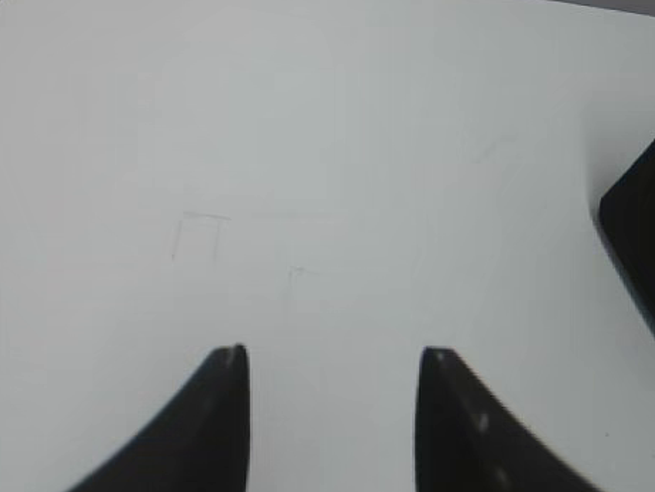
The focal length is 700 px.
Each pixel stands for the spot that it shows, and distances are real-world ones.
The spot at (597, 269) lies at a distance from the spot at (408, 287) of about 11.8 cm.
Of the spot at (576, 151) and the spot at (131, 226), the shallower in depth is the spot at (131, 226).
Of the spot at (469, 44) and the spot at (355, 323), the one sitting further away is the spot at (469, 44).
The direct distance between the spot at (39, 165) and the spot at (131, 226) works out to 7.7 cm.
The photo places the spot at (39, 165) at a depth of 43.2 cm.
